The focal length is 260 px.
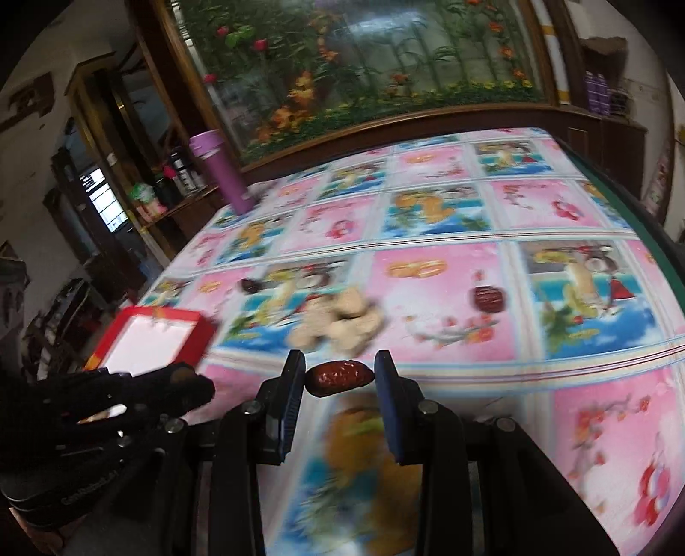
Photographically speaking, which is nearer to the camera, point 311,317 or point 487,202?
point 311,317

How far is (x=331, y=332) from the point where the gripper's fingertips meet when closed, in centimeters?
5.3

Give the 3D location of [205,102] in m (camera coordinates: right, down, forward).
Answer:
(-0.767, -1.072, 1.079)

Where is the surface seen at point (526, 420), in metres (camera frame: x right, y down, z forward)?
(0.106, 0.075, 0.108)

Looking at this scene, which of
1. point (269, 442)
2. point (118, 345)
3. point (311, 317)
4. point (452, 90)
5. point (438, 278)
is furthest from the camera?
point (452, 90)

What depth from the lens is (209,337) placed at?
0.262m

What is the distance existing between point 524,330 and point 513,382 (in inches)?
1.61

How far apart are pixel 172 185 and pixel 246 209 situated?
4.629 ft

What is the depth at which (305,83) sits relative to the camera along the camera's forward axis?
0.993 metres

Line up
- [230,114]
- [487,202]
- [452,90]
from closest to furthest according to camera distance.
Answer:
[487,202] → [452,90] → [230,114]

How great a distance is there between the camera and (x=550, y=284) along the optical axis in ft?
0.532

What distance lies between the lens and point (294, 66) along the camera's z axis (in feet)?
3.095

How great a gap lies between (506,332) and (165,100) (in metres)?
1.902

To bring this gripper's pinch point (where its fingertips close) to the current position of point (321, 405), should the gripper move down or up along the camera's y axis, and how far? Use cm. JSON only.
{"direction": "down", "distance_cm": 4.2}

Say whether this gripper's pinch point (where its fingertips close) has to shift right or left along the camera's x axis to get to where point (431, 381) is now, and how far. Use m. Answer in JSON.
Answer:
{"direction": "right", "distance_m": 0.057}

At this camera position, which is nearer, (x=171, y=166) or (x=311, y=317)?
(x=311, y=317)

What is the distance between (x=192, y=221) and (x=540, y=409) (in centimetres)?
186.2

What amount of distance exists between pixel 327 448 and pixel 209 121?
1665 millimetres

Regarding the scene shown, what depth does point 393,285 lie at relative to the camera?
227 mm

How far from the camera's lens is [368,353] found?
0.611 ft

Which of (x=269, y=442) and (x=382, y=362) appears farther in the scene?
(x=382, y=362)

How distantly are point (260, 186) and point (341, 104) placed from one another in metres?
0.788

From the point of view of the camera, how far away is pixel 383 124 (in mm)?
1019

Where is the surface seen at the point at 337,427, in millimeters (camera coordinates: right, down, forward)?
(-1, 88, 151)

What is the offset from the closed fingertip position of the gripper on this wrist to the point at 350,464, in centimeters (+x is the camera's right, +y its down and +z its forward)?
(0.5, 6.6, 0.1)

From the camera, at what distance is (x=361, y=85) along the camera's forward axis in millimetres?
992

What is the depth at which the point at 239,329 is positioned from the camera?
25.9cm
